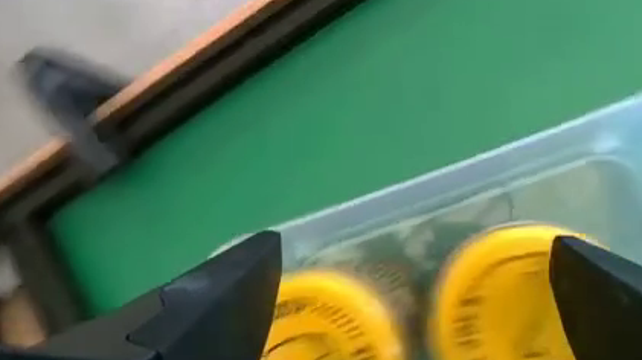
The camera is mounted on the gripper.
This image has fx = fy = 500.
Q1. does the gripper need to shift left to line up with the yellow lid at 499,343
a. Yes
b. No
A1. b

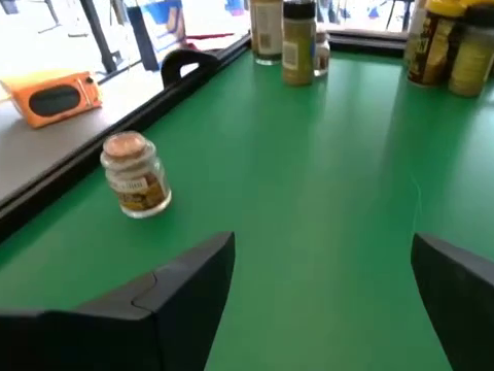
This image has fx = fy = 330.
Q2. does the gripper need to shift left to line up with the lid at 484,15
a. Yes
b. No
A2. b

